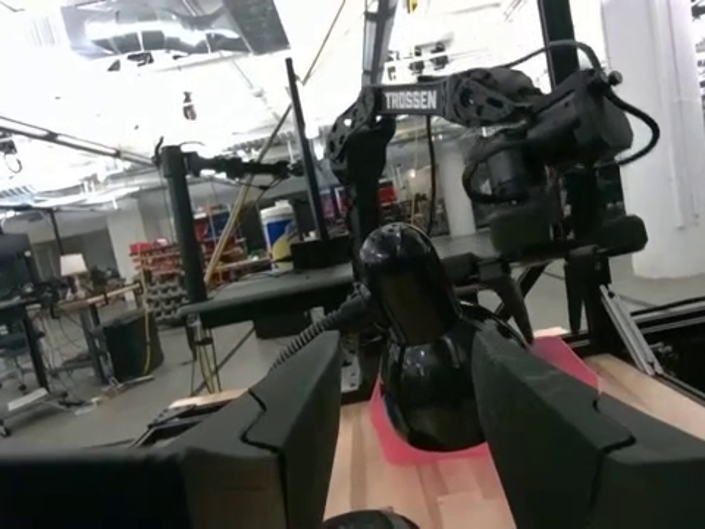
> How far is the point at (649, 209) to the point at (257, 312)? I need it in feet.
11.4
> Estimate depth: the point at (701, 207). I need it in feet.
11.5
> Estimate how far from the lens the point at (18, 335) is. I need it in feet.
13.4
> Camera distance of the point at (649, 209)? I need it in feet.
12.0
